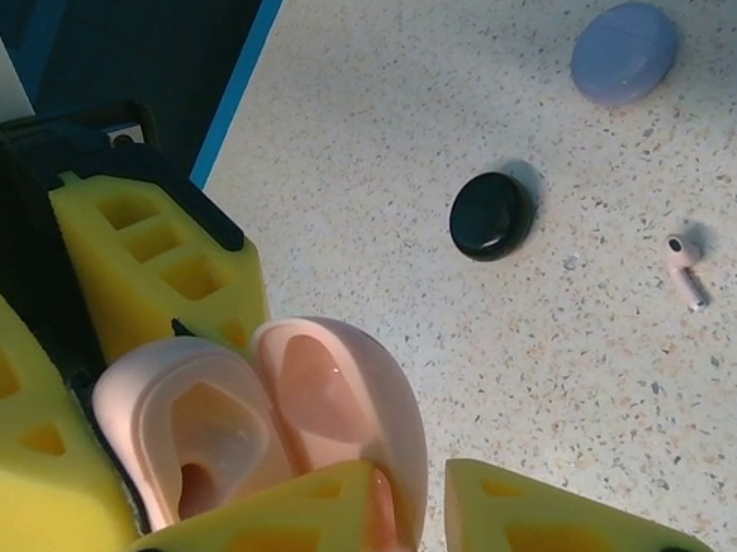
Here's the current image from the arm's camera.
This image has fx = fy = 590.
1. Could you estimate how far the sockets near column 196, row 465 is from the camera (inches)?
Approximately 3.5 in.
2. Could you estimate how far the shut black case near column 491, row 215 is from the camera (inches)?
Approximately 12.1 in.
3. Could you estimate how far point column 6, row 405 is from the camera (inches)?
Approximately 3.4 in.
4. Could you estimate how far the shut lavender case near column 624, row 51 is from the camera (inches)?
Approximately 10.4 in.
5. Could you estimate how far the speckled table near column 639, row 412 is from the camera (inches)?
Approximately 9.7 in.
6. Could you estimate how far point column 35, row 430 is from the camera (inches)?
Approximately 3.3 in.
